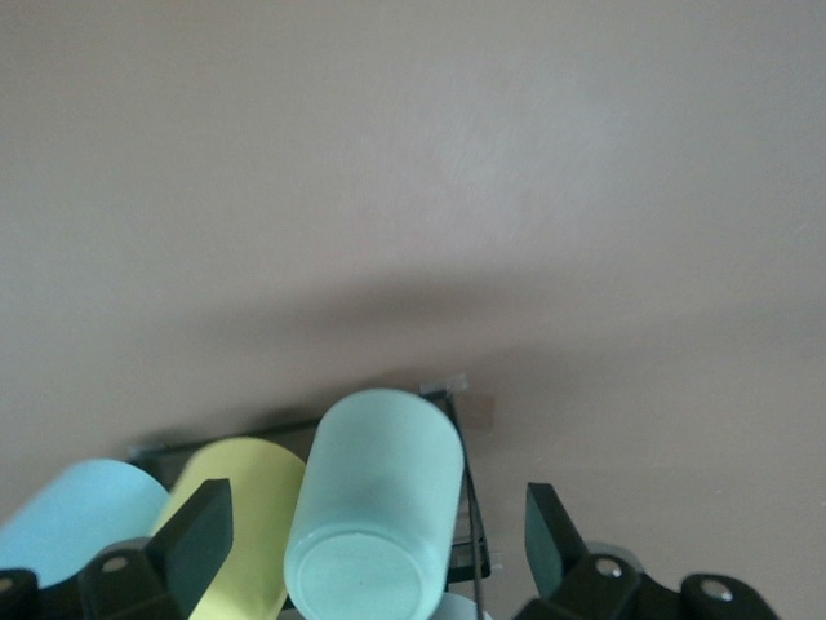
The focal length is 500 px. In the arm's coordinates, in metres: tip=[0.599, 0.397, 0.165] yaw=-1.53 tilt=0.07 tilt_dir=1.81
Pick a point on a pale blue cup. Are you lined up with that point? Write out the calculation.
Pale blue cup: pixel (374, 522)
Where the gripper would land: (401, 425)
Error right in the image ≈ -0.006 m
Error up in the image ≈ -0.020 m
Image right, in the arm's axes = (cos(yaw), sin(yaw)) = (cos(-1.53), sin(-1.53)) = (0.041, -0.999)
Image up, in the arm's axes = (-sin(yaw), cos(yaw)) = (0.999, 0.041)
Move = error right * image right + error up * image up = -0.006 * (0.041, -0.999) + (-0.020) * (0.999, 0.041) = (-0.020, 0.005) m
Goal = tip + move = (0.599, 0.397) + (-0.020, 0.005) = (0.579, 0.402) m
Distance to move = sqrt((-0.020)^2 + 0.005^2) = 0.021 m
Lined up (within 0.02 m)? 0.021 >= 0.02, so no
